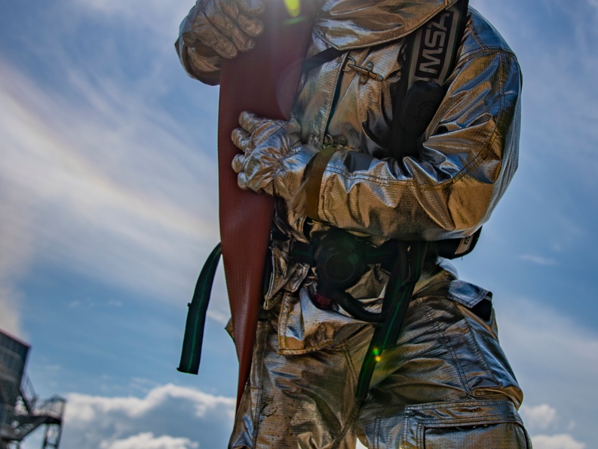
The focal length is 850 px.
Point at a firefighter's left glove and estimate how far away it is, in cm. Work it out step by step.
Pixel: (270, 157)
Edge pixels: (240, 112), (299, 200)
Apparent span = sqrt((299 - 240)^2 + (200 - 112)^2) = 106 px
Real span: about 16.8 cm
Distance from the camera = focal length * real span / apparent span = 850 * 16.8 / 106 = 134.7 cm
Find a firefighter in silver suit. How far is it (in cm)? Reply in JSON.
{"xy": [381, 218], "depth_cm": 126.2}
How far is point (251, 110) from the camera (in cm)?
145.1
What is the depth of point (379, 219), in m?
1.263
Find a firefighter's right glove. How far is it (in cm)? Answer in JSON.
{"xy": [218, 30], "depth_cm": 145.1}
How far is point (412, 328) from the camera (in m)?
1.328
